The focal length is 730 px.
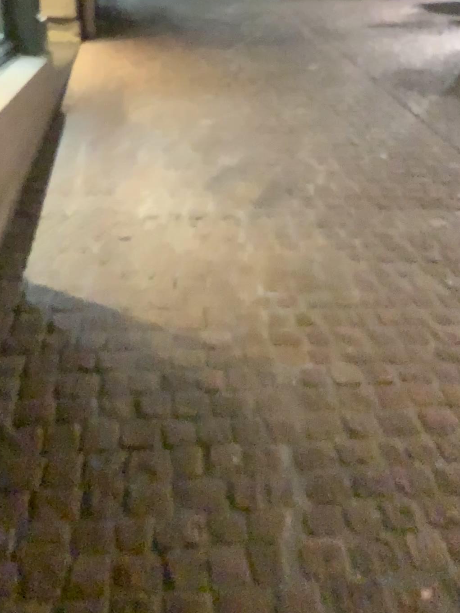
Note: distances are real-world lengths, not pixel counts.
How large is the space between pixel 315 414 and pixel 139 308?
735mm

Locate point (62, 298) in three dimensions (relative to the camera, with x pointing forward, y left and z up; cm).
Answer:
(247, 57, 3)

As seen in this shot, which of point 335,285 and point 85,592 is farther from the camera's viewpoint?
point 335,285

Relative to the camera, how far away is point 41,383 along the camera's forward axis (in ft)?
6.84

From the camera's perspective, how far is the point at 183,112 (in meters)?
4.33

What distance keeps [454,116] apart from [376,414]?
10.5 ft

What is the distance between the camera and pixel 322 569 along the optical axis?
1608 mm

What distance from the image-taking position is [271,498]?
1.77 m

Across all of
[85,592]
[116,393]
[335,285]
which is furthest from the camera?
[335,285]

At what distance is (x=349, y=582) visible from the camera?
5.19ft

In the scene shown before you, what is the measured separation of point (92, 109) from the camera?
14.0 feet

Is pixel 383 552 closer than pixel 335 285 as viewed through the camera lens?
Yes

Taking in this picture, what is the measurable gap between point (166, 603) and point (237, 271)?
1405 mm

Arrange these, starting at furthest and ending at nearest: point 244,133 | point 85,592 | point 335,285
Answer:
point 244,133, point 335,285, point 85,592

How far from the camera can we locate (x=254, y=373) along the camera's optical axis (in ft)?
7.19

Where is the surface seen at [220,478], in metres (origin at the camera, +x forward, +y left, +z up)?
(1.82, 0.02, -0.42)

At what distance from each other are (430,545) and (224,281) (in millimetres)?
1235

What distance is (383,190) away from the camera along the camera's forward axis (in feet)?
11.4

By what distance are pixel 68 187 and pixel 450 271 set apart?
5.57ft

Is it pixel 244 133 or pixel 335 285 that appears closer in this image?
pixel 335 285

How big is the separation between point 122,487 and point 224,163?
87.5 inches

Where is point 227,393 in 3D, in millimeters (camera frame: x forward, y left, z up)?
(2104, 7, -247)

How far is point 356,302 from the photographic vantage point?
2.57 meters
